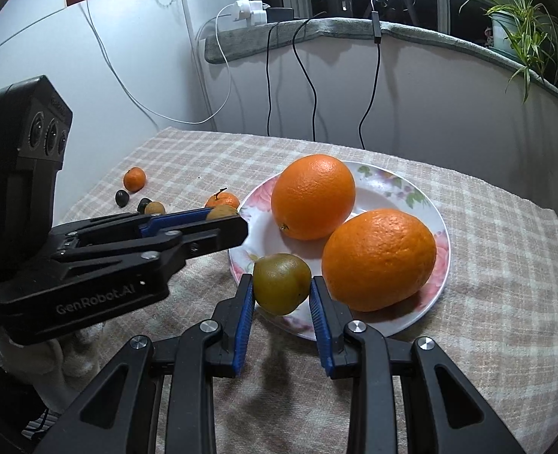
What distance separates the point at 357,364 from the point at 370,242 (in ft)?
0.226

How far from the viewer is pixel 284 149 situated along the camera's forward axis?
0.327 m

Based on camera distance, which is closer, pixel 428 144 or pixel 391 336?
pixel 391 336

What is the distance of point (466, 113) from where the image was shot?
0.988 ft

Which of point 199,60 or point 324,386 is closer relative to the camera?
point 324,386

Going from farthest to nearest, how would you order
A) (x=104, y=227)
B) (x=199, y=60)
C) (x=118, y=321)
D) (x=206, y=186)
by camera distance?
(x=199, y=60), (x=206, y=186), (x=118, y=321), (x=104, y=227)

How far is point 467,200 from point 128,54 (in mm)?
654

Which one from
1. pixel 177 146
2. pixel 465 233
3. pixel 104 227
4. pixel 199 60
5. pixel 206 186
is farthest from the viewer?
pixel 199 60

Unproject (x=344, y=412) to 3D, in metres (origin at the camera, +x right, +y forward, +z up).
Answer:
(0.041, 0.108, -0.117)

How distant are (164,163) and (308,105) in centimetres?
33.2

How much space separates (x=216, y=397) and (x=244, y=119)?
0.612 metres

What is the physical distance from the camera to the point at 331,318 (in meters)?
0.085

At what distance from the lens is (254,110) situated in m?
0.545

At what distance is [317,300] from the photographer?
99 mm

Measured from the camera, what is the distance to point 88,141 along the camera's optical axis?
32.5 cm

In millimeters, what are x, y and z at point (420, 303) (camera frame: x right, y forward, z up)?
(90, 124, -49)

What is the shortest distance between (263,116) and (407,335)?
560mm

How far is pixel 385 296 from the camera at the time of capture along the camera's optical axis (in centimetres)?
11.3

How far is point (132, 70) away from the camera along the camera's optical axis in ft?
1.138

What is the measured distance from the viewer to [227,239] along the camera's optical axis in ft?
0.435

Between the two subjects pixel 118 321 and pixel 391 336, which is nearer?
pixel 391 336

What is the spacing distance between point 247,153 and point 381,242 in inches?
10.48

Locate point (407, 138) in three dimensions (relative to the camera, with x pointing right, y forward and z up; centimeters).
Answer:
(27.2, 41.3, 18.6)
